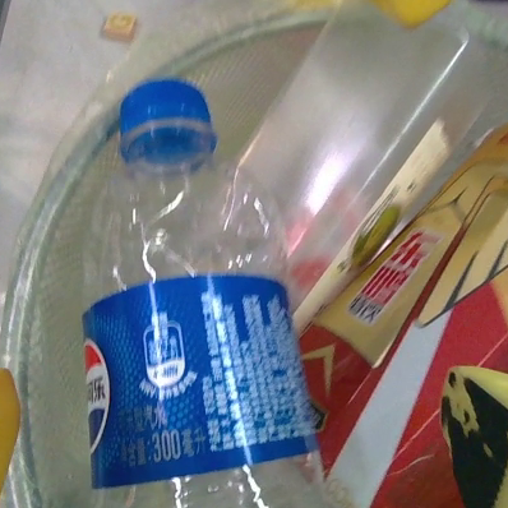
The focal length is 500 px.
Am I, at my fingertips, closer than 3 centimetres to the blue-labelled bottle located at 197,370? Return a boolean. True
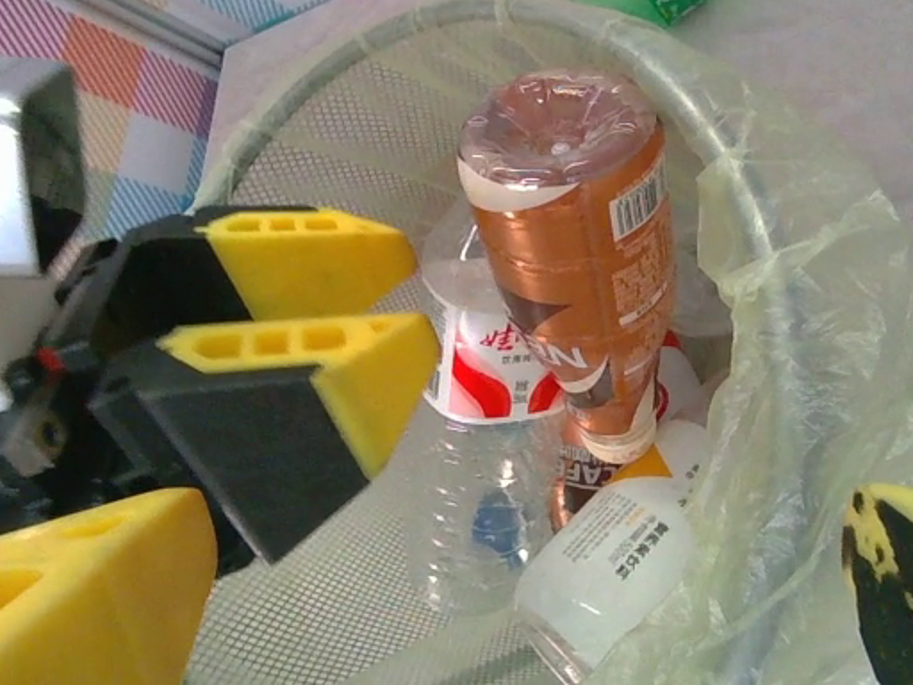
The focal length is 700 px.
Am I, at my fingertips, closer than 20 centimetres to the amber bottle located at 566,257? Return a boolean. True
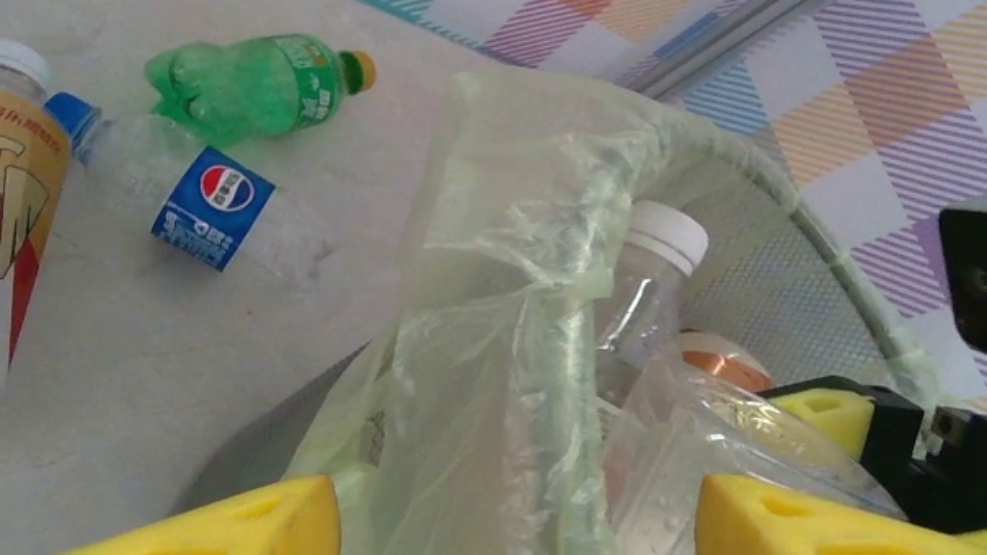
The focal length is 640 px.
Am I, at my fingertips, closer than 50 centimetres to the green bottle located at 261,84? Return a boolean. True
